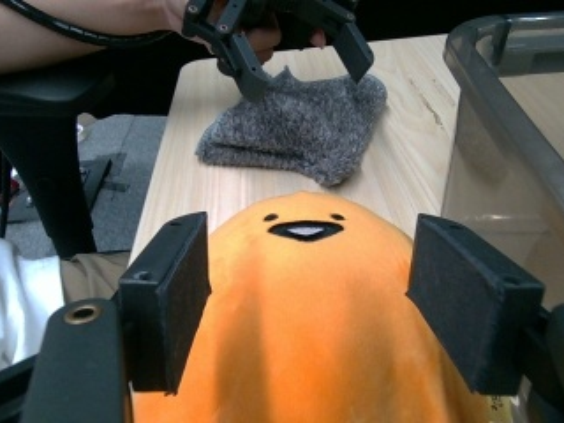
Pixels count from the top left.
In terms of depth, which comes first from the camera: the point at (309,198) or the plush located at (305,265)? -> The plush located at (305,265) is closer.
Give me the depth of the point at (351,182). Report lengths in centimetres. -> Estimated at 30.7 centimetres.
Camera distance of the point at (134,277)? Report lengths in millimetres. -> Roughly 68 millimetres.
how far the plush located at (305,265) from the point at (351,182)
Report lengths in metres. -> Roughly 0.192 metres.
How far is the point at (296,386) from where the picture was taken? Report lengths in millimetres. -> Approximately 101 millimetres.
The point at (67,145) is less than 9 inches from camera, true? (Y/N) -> N.
